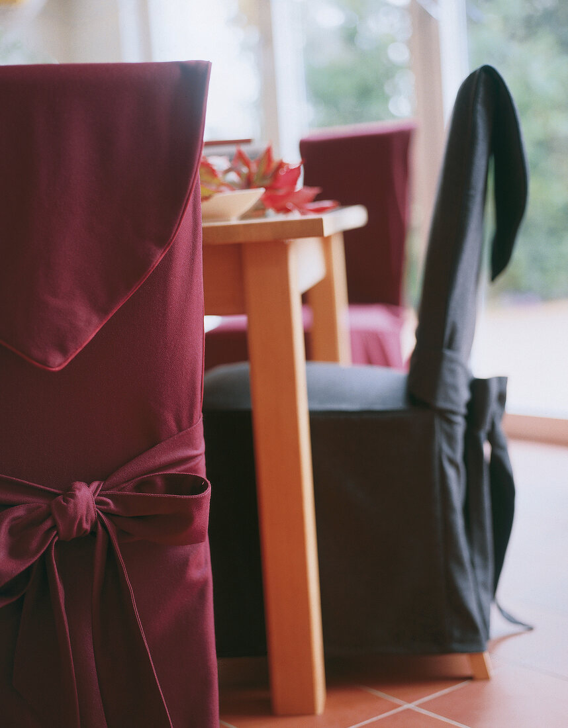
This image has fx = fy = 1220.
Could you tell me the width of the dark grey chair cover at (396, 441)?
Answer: About 51 cm, judging by the image.
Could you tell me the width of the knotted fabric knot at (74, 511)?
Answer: About 6 cm, judging by the image.
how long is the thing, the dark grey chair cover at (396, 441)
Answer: Maybe 95 cm.
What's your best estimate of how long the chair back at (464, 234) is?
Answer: Around 54 cm, longest side.
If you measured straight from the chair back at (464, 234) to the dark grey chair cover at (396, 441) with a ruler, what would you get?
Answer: Straight line: 34 cm.
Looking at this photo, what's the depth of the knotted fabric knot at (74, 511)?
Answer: 151 cm, roughly.
